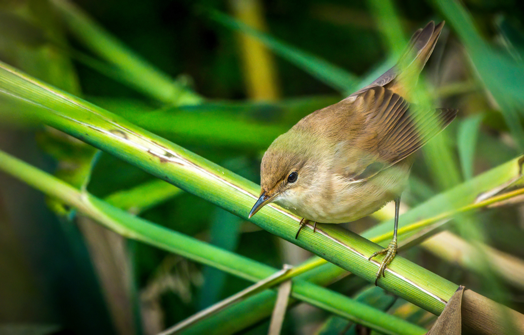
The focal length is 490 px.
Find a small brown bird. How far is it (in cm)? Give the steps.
Position in the image: (356, 149)
Endpoints: (249, 216), (441, 27)
Apparent size = √((441 − 249)² + (216 − 27)²) = 269 px
Real size ≈ 10.5 cm
Distance from the camera = focal length × real size / apparent size = 490 × 10.5 / 269 = 19.1 cm
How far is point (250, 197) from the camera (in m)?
0.160
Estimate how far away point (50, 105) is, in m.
0.155
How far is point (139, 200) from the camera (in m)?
0.251
